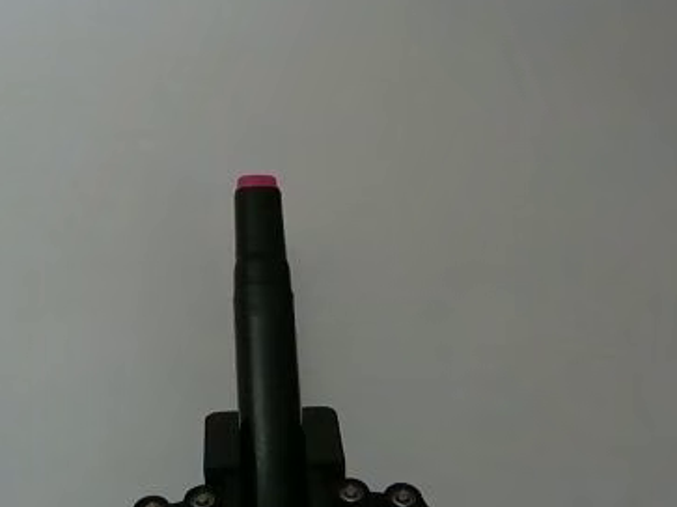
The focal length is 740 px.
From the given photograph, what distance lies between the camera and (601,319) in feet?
0.886

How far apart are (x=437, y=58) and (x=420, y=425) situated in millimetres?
154

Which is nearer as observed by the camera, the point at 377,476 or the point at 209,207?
the point at 377,476

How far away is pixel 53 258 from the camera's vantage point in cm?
23.7

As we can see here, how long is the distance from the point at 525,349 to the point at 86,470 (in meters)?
0.148

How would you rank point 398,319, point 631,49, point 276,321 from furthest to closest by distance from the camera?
point 631,49 → point 398,319 → point 276,321

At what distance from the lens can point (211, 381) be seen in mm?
231

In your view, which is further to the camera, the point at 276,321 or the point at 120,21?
the point at 120,21

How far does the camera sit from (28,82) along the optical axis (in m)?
0.264

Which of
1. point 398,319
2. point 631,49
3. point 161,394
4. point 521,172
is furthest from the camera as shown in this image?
point 631,49

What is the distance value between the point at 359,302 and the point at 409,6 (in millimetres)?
142

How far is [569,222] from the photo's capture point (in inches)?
11.25

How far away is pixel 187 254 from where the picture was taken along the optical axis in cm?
24.8

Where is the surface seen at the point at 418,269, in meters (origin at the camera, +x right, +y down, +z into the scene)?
(0.028, 0.005, 0.264)

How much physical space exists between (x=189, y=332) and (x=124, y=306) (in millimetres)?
23

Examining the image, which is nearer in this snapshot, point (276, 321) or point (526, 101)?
point (276, 321)

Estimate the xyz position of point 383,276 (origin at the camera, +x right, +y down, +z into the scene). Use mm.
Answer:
(15, 8, 260)

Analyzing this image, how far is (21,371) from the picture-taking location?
0.219 m

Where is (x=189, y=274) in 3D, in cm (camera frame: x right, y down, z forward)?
(-5.1, 0.7, 24.6)

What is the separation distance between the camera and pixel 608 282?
0.277 metres

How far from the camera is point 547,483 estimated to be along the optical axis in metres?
0.238

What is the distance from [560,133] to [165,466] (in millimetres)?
200

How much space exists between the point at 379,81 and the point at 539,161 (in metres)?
0.070
